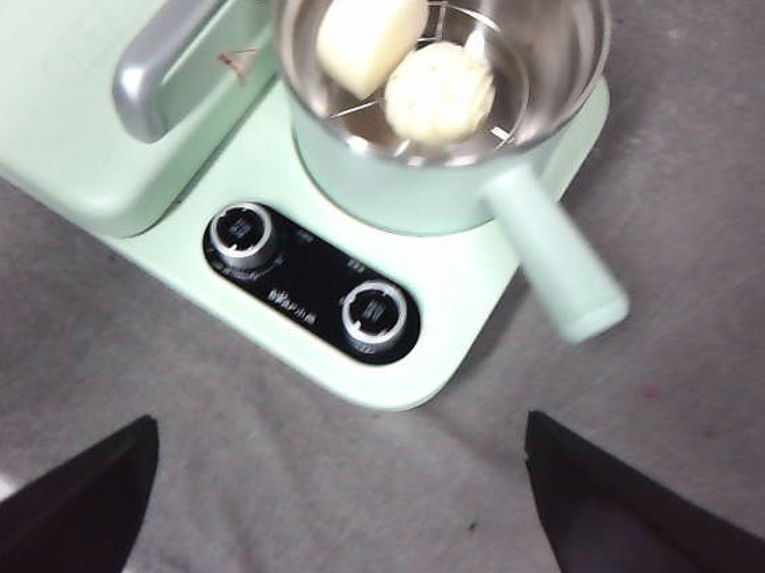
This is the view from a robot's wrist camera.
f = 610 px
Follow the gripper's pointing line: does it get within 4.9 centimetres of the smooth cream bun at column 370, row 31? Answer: No
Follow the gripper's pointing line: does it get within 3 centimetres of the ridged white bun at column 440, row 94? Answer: No
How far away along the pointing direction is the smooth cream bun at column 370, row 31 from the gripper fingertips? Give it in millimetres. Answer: Something like 220 millimetres.
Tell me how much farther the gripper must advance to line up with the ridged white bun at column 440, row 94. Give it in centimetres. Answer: 20.4 centimetres ahead.
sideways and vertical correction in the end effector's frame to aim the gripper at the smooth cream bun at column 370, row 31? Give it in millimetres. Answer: To center the smooth cream bun at column 370, row 31 on the tool axis, the gripper moves 14 millimetres to the right and 81 millimetres up.
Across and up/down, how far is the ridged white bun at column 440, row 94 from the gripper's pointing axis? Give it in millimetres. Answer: You'd move 47 millimetres to the right and 53 millimetres up.
